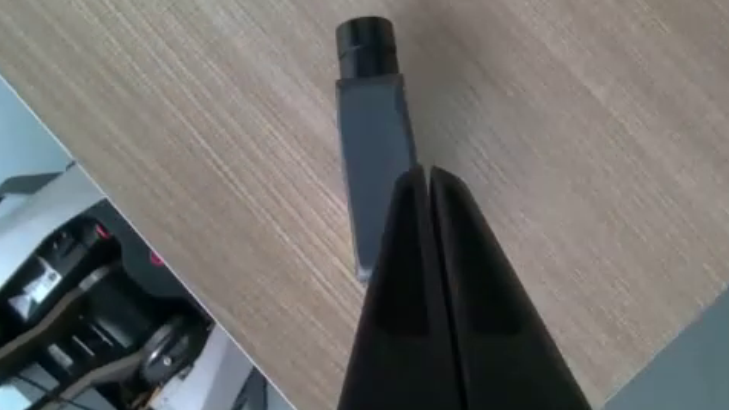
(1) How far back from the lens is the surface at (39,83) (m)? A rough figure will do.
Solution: Approximately 0.31 m.
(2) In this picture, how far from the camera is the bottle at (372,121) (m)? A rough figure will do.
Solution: Approximately 0.23 m.
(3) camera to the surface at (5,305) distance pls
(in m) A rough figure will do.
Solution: Approximately 0.84 m.
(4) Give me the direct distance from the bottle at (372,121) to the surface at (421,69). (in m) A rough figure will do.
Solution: Approximately 0.08 m.
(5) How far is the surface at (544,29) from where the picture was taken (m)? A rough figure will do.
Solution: Approximately 0.29 m.
